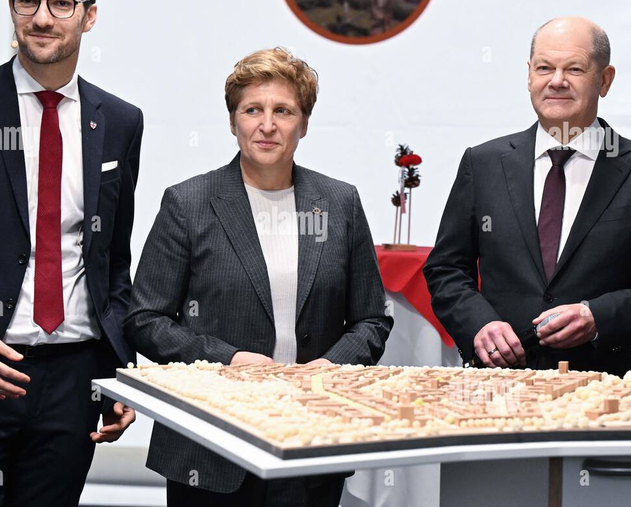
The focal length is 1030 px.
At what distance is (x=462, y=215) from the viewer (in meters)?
3.32

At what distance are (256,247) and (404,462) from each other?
1066 millimetres

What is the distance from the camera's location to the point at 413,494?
4.33m

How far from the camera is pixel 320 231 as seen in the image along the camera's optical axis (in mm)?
3009

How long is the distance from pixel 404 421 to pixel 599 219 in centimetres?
133

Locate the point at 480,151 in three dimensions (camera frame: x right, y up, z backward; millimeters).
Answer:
(536, 331, -3367)

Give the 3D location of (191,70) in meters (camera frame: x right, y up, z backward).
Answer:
(-0.65, 0.96, -5.39)

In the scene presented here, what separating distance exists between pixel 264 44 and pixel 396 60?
2.30 ft

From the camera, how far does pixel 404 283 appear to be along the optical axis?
424cm

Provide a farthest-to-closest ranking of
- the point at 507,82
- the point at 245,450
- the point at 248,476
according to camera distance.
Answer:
the point at 507,82
the point at 248,476
the point at 245,450

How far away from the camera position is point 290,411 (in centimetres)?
217

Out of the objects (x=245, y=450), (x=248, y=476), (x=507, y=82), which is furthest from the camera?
(x=507, y=82)

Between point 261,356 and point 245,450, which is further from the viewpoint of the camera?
point 261,356

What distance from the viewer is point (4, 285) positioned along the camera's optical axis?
2.81 meters

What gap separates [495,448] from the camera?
2084mm

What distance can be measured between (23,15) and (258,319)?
1078mm

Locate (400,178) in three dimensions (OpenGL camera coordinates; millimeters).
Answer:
(408, 357, -4945)

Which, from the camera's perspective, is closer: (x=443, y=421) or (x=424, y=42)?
(x=443, y=421)

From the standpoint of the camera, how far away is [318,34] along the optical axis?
213 inches

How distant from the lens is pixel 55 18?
2876 millimetres

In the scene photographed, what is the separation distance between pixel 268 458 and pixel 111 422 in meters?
1.22

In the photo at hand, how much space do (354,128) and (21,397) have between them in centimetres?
292

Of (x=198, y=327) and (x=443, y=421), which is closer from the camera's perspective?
(x=443, y=421)
